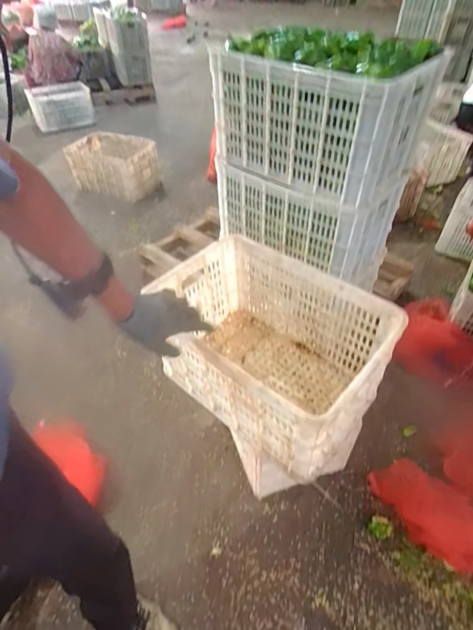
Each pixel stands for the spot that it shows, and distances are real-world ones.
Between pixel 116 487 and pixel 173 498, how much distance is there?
0.18 meters

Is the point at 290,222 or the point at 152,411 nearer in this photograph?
the point at 290,222

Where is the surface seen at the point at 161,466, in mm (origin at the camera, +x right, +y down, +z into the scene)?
(-240, 485, 1170)

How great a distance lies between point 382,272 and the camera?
1.65m

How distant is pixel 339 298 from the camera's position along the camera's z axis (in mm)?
885

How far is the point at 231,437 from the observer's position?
3.969 feet

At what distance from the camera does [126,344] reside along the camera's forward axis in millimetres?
1477

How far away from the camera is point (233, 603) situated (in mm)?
910

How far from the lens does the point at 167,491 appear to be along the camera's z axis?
111.5cm

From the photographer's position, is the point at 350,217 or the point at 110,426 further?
the point at 110,426

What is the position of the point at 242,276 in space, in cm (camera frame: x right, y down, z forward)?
(1.8, -11.1, 105.2)

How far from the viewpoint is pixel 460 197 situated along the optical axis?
6.674 ft

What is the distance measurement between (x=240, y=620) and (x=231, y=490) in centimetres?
30.3

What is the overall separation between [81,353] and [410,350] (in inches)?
50.39

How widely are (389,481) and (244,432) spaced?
0.52 m

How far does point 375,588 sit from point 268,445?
1.670 feet

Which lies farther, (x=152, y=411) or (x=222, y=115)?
(x=152, y=411)

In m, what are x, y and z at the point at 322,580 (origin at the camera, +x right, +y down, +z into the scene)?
(0.221, 0.686, 0.943)

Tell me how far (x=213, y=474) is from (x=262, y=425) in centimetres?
47.3

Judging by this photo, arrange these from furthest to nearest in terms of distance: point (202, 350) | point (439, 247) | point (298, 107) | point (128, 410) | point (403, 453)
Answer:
1. point (439, 247)
2. point (128, 410)
3. point (403, 453)
4. point (298, 107)
5. point (202, 350)

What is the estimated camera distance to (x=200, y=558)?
3.224 ft

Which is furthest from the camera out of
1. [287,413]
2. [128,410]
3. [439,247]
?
[439,247]

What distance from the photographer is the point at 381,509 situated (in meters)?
1.05
